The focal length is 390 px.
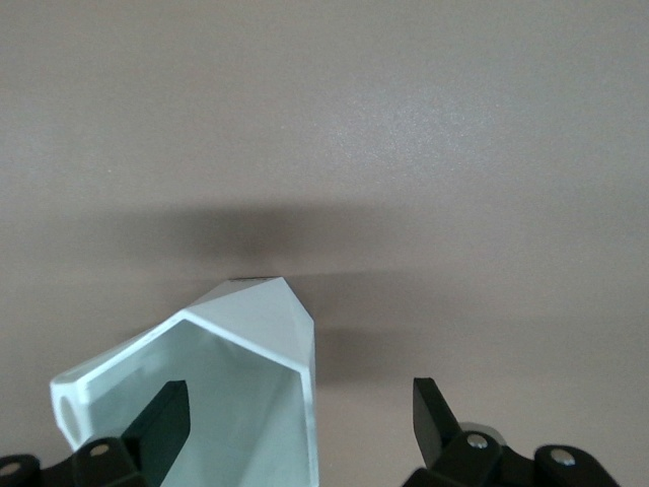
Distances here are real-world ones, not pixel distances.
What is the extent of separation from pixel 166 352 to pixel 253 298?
0.155 ft

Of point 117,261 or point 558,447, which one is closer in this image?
point 558,447

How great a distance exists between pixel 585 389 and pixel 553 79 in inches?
6.92

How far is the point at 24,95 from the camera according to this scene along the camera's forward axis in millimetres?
213

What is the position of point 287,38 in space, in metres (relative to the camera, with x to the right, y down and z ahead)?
(-0.021, -0.108, 0.203)

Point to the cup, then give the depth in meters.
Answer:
(234,376), 0.215 meters

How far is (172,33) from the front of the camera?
0.205 m

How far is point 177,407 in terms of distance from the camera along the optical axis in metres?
0.140

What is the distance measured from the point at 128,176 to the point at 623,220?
274 millimetres

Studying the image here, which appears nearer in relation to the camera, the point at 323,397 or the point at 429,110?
the point at 429,110

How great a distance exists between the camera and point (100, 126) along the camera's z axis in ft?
0.702

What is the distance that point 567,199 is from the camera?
8.31 inches

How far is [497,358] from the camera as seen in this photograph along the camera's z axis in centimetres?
22.7

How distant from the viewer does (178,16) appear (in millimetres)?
204

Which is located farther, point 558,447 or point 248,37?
point 248,37

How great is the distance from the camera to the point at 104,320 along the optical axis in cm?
23.2

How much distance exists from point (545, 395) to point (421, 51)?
207 mm

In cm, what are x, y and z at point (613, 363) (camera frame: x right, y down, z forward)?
(16.6, 6.9, 22.5)
